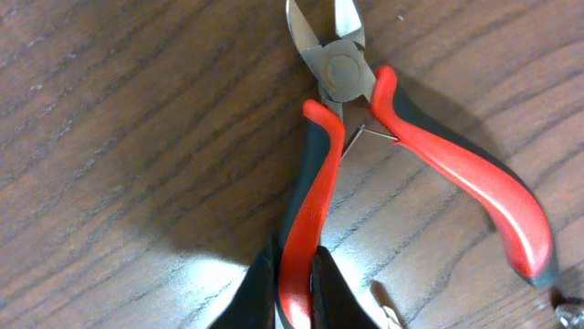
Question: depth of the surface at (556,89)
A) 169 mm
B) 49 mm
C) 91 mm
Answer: C

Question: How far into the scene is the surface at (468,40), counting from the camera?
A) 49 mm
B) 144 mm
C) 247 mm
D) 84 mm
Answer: D

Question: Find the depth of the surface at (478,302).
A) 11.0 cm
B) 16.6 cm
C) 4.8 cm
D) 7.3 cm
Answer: A

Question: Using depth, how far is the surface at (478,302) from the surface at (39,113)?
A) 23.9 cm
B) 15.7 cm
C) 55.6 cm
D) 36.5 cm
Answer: B

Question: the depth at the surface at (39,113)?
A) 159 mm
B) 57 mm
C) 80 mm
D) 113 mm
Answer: C

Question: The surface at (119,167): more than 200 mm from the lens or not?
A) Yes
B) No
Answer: B

